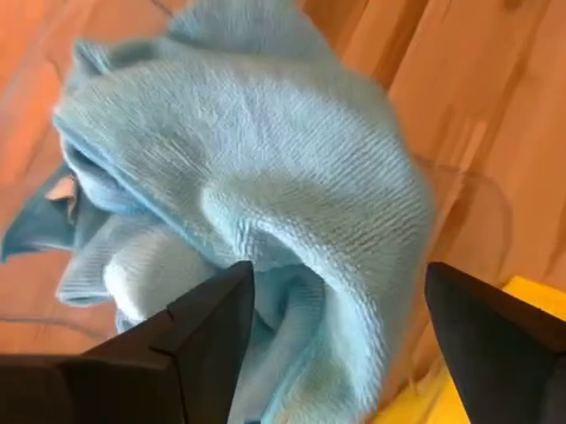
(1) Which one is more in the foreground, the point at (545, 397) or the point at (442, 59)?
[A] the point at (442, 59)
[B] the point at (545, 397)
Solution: [B] the point at (545, 397)
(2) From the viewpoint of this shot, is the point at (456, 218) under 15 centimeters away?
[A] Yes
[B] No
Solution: [B] No
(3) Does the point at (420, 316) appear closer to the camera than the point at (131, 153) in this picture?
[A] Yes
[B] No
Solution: [B] No
